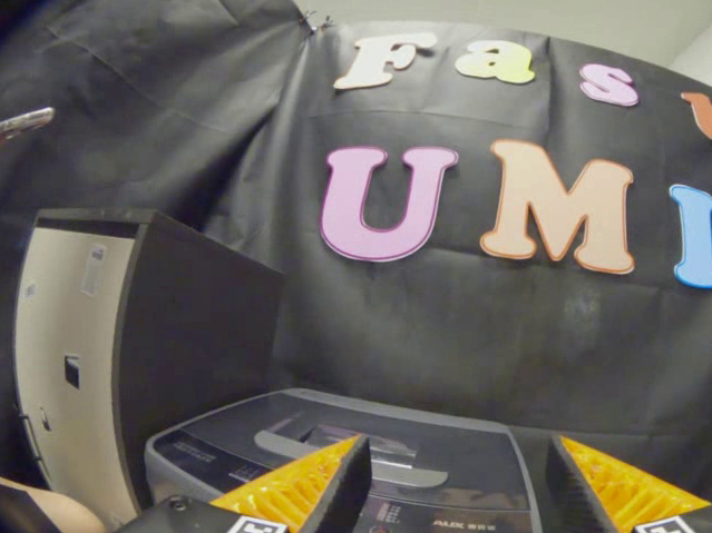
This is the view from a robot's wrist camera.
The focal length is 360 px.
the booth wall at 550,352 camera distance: 23.0 in.
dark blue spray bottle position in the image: No dark blue spray bottle visible.
